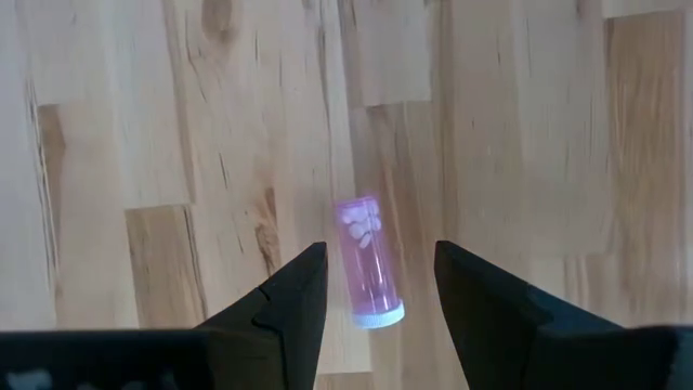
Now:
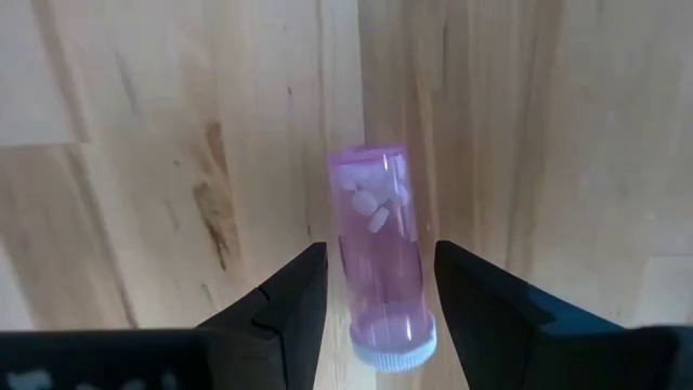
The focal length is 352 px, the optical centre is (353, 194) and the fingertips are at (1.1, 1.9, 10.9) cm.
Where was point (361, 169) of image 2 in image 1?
[353, 209]
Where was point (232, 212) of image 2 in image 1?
[277, 242]
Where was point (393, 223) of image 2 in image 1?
[374, 241]
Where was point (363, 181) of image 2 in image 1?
[355, 217]
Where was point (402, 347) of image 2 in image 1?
[382, 312]
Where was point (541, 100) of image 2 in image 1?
[452, 169]
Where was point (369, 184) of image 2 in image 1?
[358, 219]
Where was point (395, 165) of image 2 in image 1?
[371, 205]
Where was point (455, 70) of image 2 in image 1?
[402, 156]
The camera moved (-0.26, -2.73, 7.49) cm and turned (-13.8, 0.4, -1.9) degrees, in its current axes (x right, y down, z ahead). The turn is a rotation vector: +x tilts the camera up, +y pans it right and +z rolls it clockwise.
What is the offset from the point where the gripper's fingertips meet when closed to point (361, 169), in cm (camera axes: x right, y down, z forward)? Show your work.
In image 1: (353, 209)
Lens distortion: small
Corrected for the turn = (353, 209) rotated by (13.8, -0.4, 1.9) degrees = (351, 123)
Shift in y = 123 - 169 = -46 px
Pixels from centre = 123 - 194 = -71 px
Depth = (focal length · move down - pixels from centre · move ahead) / shift = (352 · (-2.73) - (-71) · 7.49) / (-46) = (-960.96 - (-531.79)) / (-46) = -429.17 / (-46) = 9.3 cm
Right of the camera = (x - centre x) · depth / focal length = (361 - 353) · 9.3 / 352 = 0.2 cm
Down from the camera = (y - centre y) · depth / focal length = (169 - 194) · 9.3 / 352 = -0.7 cm
Offset = (right, down, depth) - fingertips = (0.2, -0.7, 9.3) - (1.1, 1.9, 10.9) = (-0.9, -2.6, -1.6) cm
Between the fingers? no
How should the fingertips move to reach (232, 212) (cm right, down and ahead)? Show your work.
In image 1: (277, 242)
Lens distortion: small
Corrected for the turn = (277, 242) rotated by (13.8, -0.4, 1.9) degrees = (274, 154)
Shift in y = 154 - 212 = -58 px
Pixels from centre = 154 - 194 = -40 px
Depth = (focal length · move down - pixels from centre · move ahead) / shift = (352 · (-2.73) - (-40) · 7.49) / (-58) = (-960.96 - (-299.6)) / (-58) = -661.36 / (-58) = 11.4 cm
Right of the camera = (x - centre x) · depth / focal length = (232 - 353) · 11.4 / 352 = -3.9 cm
Down from the camera = (y - centre y) · depth / focal length = (212 - 194) · 11.4 / 352 = 0.6 cm
Offset = (right, down, depth) - fingertips = (-3.9, 0.6, 11.4) - (1.1, 1.9, 10.9) = (-5.0, -1.3, 0.5) cm
Between the fingers? no
